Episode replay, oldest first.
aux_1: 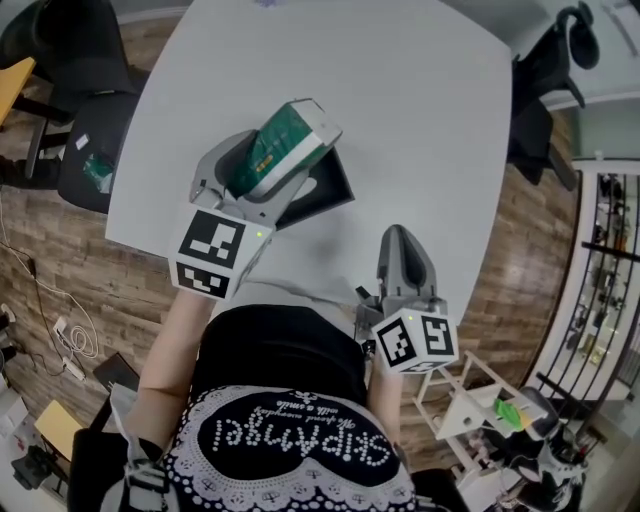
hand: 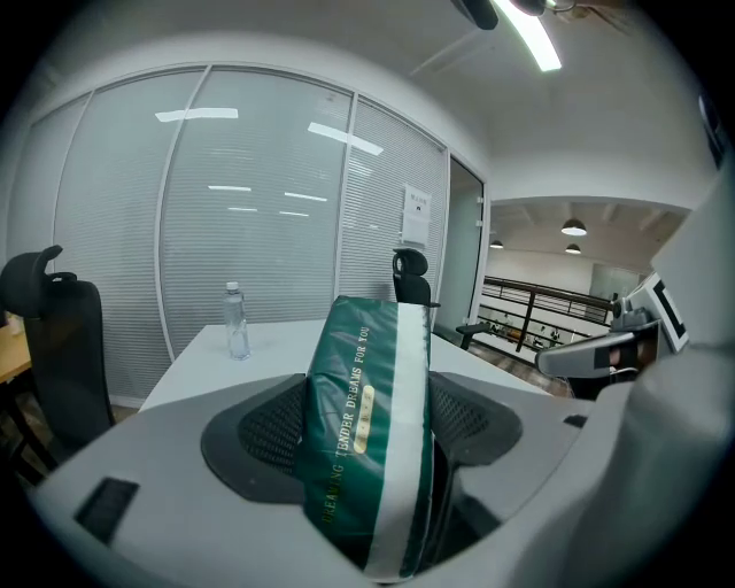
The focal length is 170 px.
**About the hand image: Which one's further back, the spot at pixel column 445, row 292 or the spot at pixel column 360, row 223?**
The spot at pixel column 445, row 292

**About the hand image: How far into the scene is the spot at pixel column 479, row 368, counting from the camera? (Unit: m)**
Around 0.50 m

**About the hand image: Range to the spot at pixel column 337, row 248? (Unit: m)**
Around 1.10 m

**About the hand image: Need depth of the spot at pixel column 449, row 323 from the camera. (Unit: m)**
Around 2.23 m

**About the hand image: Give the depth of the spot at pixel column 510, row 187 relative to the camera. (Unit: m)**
Around 1.71 m

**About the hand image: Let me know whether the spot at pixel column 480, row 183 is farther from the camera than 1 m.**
Yes

